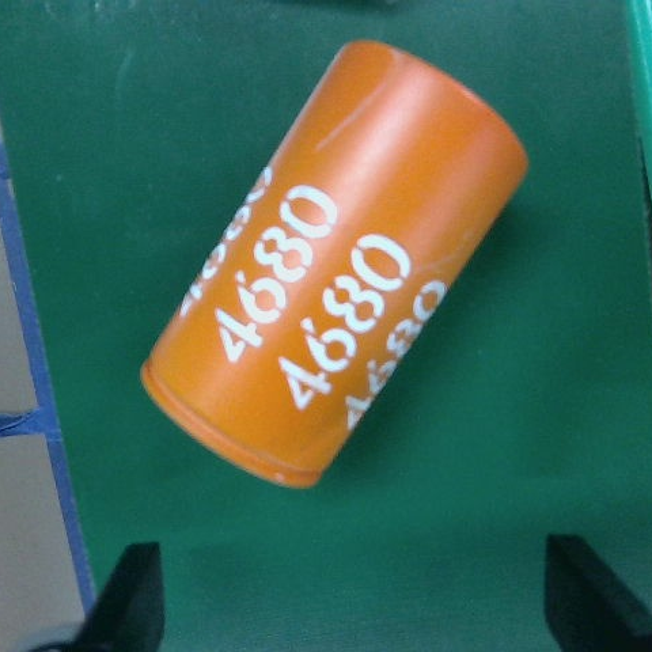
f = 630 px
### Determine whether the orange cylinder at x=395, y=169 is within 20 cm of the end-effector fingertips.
yep

